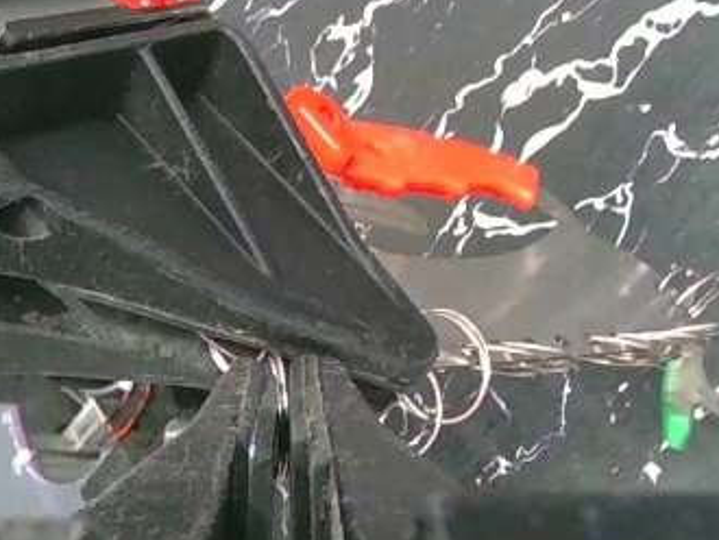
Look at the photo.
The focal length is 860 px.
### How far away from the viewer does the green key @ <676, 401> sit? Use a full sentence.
The distance from the camera to the green key @ <676, 401> comes out to 338 millimeters.

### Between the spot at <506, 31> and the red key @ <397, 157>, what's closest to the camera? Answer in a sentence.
In this photo, of the spot at <506, 31> and the red key @ <397, 157>, the one closer to the camera is the red key @ <397, 157>.

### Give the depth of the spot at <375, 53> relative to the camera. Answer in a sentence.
The spot at <375, 53> has a depth from the camera of 448 millimeters.

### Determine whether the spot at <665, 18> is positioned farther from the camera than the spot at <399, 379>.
Yes.

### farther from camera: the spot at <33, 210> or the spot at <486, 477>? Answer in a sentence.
Between the spot at <33, 210> and the spot at <486, 477>, the more distant from the lens is the spot at <486, 477>.

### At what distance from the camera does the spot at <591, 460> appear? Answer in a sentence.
Relative to the camera, the spot at <591, 460> sits at a depth of 351 millimeters.

